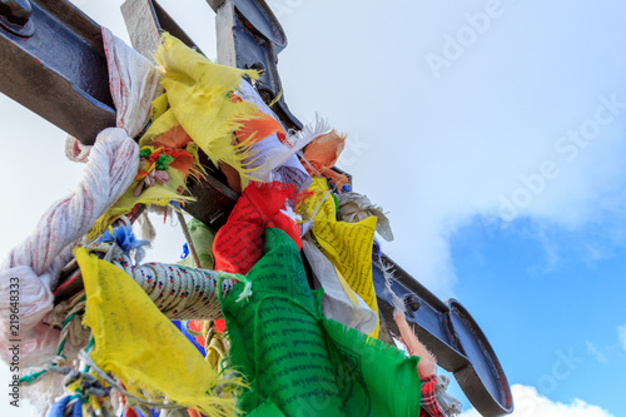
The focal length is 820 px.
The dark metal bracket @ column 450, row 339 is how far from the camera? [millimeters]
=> It's about 1329 mm away.
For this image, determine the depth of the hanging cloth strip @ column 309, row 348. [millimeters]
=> The hanging cloth strip @ column 309, row 348 sits about 777 mm away.
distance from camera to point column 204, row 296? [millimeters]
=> Approximately 771 mm.
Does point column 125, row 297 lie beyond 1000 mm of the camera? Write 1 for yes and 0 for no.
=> 0
